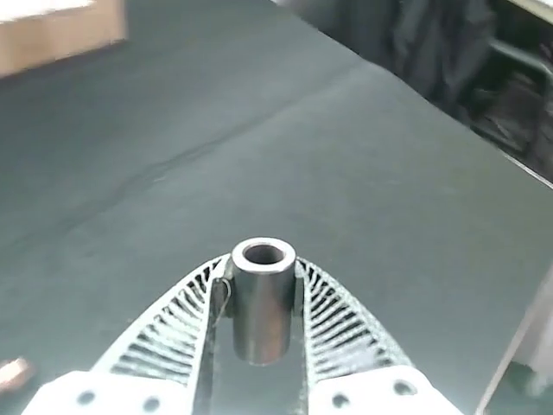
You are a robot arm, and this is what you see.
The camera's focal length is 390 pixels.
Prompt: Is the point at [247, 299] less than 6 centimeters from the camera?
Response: no

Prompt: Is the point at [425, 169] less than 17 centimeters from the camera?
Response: no

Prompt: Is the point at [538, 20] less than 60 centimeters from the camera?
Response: no

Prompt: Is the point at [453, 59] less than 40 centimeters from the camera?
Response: no

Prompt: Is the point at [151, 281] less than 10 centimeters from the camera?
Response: no

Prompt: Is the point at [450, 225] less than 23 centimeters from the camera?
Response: no

